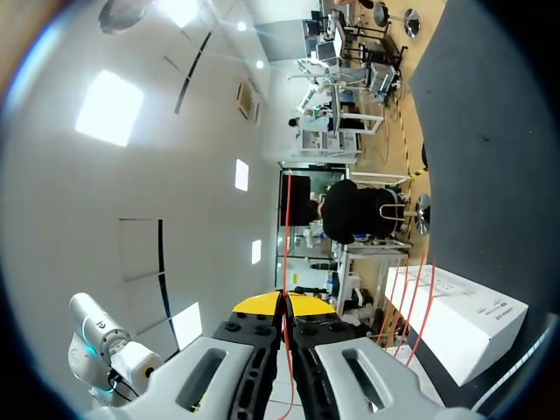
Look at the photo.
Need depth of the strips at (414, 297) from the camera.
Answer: About 19.7 centimetres
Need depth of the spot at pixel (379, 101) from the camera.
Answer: About 205.1 centimetres
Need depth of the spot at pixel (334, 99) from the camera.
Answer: About 242.0 centimetres
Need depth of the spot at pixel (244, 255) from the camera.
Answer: About 408.3 centimetres
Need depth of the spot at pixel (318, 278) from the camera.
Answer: About 572.8 centimetres
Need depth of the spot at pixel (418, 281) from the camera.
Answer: About 19.9 centimetres
